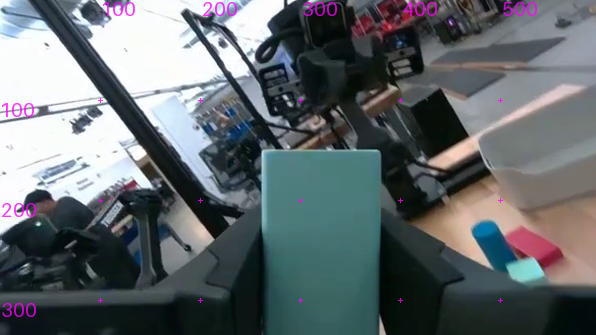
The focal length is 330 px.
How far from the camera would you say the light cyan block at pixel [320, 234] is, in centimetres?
roughly 8.5 cm

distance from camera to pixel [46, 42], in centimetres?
roughly 266.5 cm

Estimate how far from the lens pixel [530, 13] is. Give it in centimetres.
roughly 433.2 cm

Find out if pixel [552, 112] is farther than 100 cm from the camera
no

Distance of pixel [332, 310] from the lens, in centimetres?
roughly 8.4 cm

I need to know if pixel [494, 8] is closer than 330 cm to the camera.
no

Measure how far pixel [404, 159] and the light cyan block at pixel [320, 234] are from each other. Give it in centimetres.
roughly 57.2 cm

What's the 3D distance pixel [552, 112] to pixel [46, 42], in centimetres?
roughly 347.7 cm

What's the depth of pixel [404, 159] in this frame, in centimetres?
roughly 62.2 cm

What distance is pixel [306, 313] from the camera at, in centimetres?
roughly 8.4 cm

